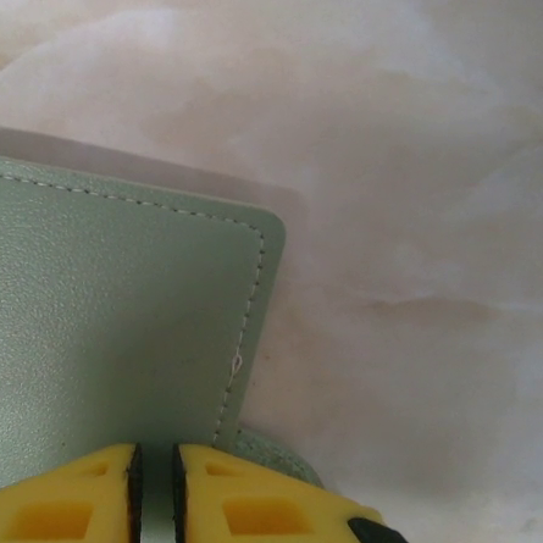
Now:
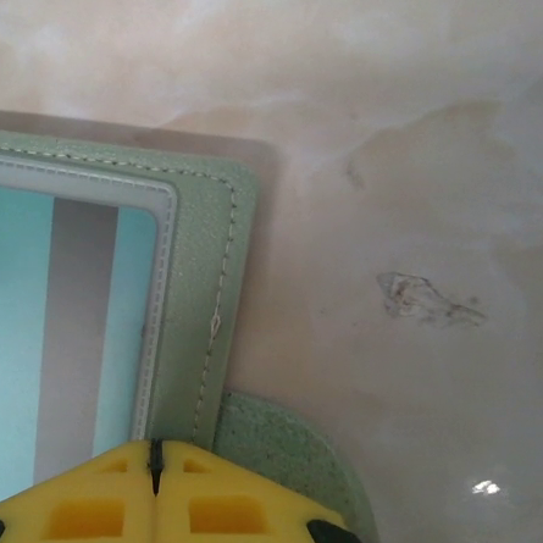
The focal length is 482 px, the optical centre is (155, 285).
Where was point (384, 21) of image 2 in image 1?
out of view
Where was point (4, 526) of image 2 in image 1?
on the gripper
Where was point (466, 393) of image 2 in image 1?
out of view
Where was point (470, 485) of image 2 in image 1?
out of view
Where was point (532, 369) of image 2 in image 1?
out of view
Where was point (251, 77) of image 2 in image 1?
[508, 282]
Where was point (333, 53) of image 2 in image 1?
out of view
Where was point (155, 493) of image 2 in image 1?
on the gripper
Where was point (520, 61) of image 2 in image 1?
out of view
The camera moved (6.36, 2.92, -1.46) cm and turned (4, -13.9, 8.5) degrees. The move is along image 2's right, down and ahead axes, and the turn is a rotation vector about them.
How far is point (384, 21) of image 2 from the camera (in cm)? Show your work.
Match in image 1: out of view, so can't triangulate
Depth by eye ~ 7.3 cm
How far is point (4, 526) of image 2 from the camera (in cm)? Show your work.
Match in image 1: it moves with the camera, so can't triangulate
Depth by eye ~ 6.2 cm
